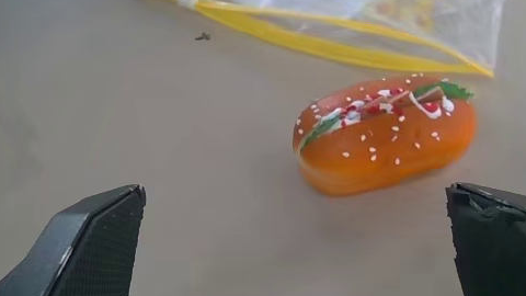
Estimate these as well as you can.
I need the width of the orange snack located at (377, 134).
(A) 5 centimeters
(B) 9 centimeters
A
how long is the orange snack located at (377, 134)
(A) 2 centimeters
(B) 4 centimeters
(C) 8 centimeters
C
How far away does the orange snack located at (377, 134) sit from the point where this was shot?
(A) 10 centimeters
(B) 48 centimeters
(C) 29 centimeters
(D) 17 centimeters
D
